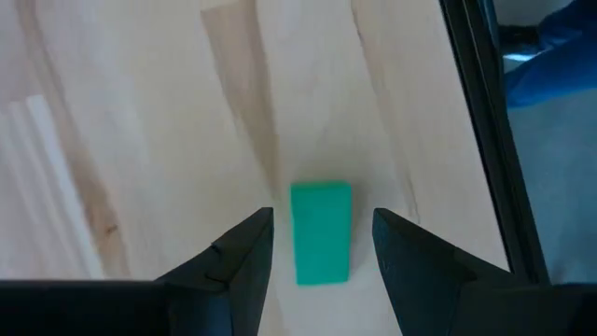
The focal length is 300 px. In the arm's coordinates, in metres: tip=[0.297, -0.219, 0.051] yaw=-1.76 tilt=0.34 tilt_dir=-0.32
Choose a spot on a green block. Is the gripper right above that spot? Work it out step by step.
Green block: pixel (321, 252)
Spot straight below the gripper: (316, 207)
Error right in the image ≈ 0.003 m
Error up in the image ≈ -0.024 m
Image right, in the arm's axes = (cos(yaw), sin(yaw)) = (cos(-1.76), sin(-1.76)) = (-0.188, -0.982)
Image up, in the arm's axes = (-sin(yaw), cos(yaw)) = (0.982, -0.188)
Move = error right · image right + error up · image up = 0.003 · (-0.188, -0.982) + (-0.024) · (0.982, -0.188) = (-0.024, 0.002) m
Goal = tip + move = (0.297, -0.219) + (-0.024, 0.002) = (0.273, -0.217) m
Length of the move = √((-0.024)² + 0.002²) = 0.024 m
Lined up (within 0.02 m)? 0.024 ≥ 0.02, so no
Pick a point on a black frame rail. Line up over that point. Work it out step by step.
Black frame rail: pixel (480, 121)
Spot straight below the gripper: (316, 207)
Error right in the image ≈ 0.100 m
Error up in the image ≈ 0.048 m
Image right, in the arm's axes = (cos(yaw), sin(yaw)) = (cos(-1.76), sin(-1.76)) = (-0.188, -0.982)
Image up, in the arm's axes = (-sin(yaw), cos(yaw)) = (0.982, -0.188)
Move = error right · image right + error up · image up = 0.100 · (-0.188, -0.982) + 0.048 · (0.982, -0.188) = (0.028, -0.107) m
Goal = tip + move = (0.297, -0.219) + (0.028, -0.107) = (0.325, -0.326) m
Length of the move = √(0.028² + (-0.107)²) = 0.111 m
Lined up to begin with (within 0.02 m)? 0.111 ≥ 0.02, so no
